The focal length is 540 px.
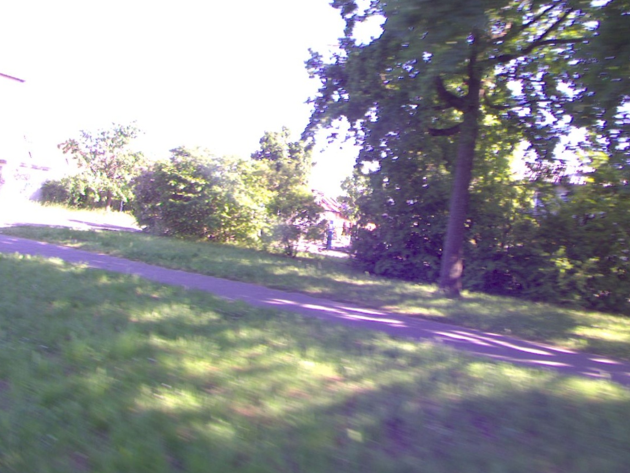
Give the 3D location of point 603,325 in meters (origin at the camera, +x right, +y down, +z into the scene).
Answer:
(5.71, 1.69, 10.49)

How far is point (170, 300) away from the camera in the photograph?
8.02m

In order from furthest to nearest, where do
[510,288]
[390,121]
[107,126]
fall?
[107,126] > [510,288] > [390,121]

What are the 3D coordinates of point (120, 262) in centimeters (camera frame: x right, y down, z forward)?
(-458, 61, 1305)

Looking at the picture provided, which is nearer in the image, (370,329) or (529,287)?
(370,329)

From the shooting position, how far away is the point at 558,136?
10.2m

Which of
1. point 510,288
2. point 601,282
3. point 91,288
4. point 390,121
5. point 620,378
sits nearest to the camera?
point 620,378

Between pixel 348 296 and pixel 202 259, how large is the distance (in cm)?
475

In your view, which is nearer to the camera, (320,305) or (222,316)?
(222,316)

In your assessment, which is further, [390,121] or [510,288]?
[510,288]

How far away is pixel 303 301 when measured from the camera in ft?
33.4

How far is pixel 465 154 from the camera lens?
11.7 metres

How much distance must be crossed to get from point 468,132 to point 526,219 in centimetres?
428

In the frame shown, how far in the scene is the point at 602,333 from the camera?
9.30 m

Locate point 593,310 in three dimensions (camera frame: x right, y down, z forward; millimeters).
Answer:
(7276, 1851, 13851)

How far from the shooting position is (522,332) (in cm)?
885

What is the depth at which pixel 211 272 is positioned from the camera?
12601 mm

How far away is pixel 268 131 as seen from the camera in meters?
28.9

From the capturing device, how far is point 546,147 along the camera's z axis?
11565 millimetres

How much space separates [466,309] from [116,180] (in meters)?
32.8

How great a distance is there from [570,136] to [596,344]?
158 inches

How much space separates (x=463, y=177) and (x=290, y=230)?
8664mm

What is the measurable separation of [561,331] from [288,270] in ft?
23.8
